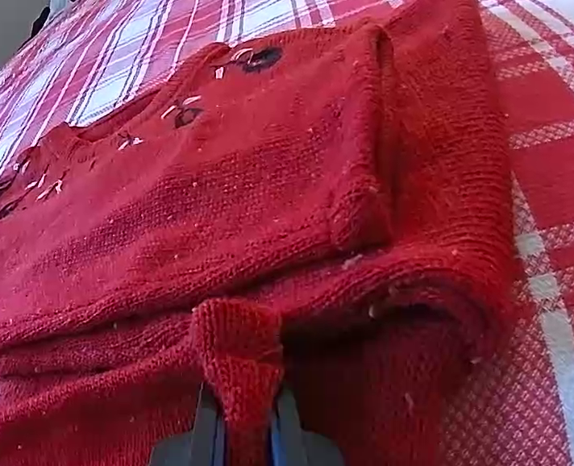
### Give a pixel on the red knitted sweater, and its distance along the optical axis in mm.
203,212, 160 mm

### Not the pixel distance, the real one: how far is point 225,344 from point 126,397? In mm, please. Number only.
45

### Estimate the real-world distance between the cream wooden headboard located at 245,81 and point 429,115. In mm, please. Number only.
No cream wooden headboard visible

